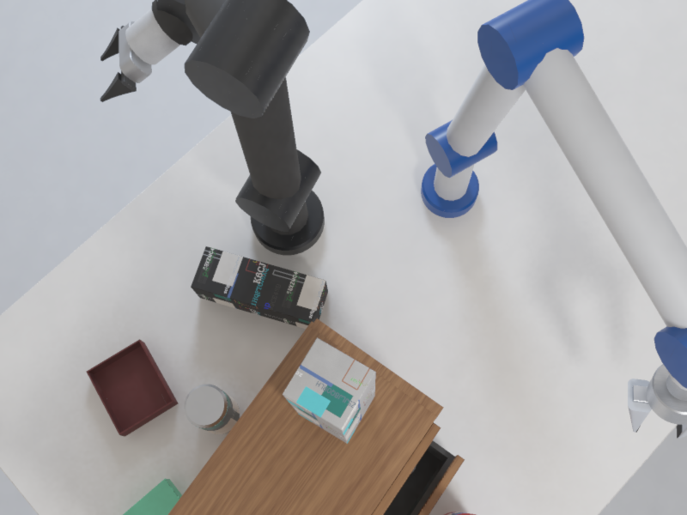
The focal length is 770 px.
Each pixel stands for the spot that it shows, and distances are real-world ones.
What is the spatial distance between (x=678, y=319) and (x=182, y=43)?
2.459 ft

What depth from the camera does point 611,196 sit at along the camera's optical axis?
2.656ft

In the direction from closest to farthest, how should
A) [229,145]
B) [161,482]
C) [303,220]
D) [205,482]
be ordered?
[205,482] → [161,482] → [303,220] → [229,145]

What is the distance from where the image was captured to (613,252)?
1.336m

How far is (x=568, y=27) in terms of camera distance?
797mm

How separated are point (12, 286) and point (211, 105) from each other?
2.639 feet

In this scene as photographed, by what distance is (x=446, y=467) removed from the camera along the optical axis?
112.6cm

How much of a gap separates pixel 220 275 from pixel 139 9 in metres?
1.582

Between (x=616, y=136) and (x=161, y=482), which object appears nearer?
(x=616, y=136)

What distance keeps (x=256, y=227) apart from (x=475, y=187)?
0.388 m

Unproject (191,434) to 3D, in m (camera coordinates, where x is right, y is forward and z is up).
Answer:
(-0.249, 1.267, -0.292)

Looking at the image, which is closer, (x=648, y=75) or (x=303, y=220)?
(x=303, y=220)

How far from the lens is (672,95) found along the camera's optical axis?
1423mm

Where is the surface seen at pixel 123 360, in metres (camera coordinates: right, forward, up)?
(-0.373, 1.305, -0.175)

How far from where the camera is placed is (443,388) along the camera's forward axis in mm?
1275

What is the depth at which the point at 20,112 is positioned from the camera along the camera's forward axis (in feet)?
7.951

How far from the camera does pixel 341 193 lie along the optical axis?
1.387m
